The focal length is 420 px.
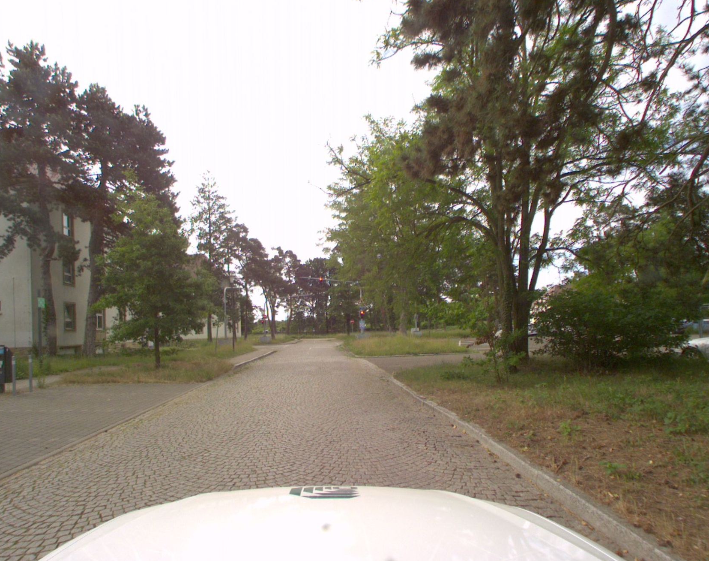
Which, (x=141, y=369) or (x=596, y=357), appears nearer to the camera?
(x=596, y=357)

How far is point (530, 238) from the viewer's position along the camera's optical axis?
14145 mm

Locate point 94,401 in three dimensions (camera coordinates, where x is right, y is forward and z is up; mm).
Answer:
(-6734, 9876, -3062)

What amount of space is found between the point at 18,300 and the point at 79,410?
22796 millimetres

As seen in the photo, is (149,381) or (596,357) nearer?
(596,357)

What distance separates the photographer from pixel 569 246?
13635 mm

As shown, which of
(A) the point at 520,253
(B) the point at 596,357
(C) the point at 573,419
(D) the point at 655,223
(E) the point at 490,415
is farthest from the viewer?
(A) the point at 520,253

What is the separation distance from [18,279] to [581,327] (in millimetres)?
31233

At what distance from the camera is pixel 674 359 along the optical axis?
1091 cm

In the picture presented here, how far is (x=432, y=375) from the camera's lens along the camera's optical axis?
11.2 metres

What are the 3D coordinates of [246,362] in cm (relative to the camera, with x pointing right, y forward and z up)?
(-581, 2134, -430)

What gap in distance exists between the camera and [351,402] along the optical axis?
346 inches

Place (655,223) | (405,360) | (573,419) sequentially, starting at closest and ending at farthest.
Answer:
(573,419), (655,223), (405,360)

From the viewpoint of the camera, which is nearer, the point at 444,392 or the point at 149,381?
the point at 444,392

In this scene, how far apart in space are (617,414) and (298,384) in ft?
26.8

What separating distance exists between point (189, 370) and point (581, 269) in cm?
1333

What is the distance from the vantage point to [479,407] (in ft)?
22.8

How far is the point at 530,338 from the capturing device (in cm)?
1209

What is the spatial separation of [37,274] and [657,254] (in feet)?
107

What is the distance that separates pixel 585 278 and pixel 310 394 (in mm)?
9110

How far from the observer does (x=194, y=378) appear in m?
13.9

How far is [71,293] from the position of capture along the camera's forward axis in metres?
30.0

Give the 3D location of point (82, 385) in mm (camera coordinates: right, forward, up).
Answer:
(-9184, 12914, -3476)
